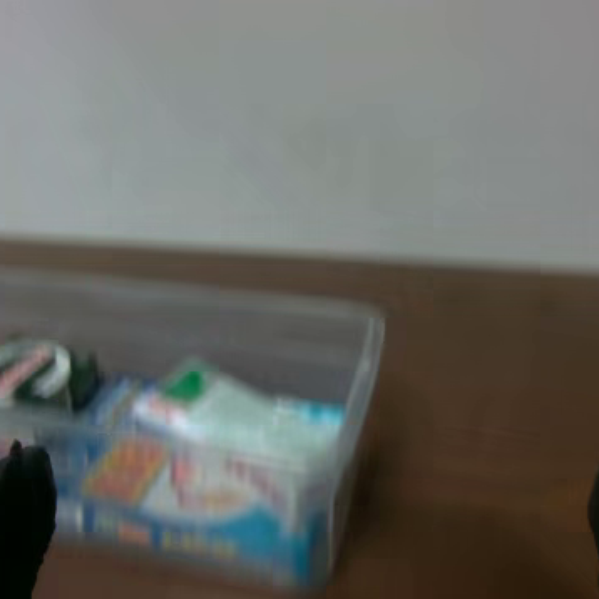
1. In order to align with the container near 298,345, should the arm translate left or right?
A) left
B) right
A
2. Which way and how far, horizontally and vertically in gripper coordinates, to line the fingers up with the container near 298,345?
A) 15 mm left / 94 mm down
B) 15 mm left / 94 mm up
A
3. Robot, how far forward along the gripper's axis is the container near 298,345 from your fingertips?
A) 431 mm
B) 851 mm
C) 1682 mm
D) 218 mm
D
